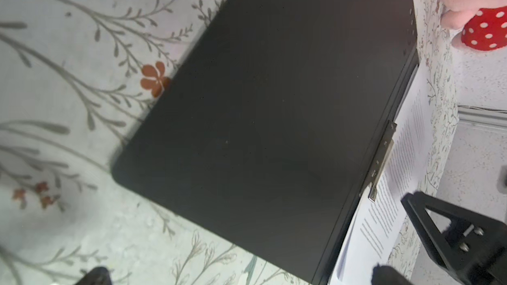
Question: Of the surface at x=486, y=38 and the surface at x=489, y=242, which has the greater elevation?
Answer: surface at x=489, y=242

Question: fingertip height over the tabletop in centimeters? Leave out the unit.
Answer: 5.8

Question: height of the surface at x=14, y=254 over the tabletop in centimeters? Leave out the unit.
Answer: 0.0

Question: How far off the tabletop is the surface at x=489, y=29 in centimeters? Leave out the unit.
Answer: 6.1

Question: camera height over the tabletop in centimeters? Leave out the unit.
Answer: 11.4

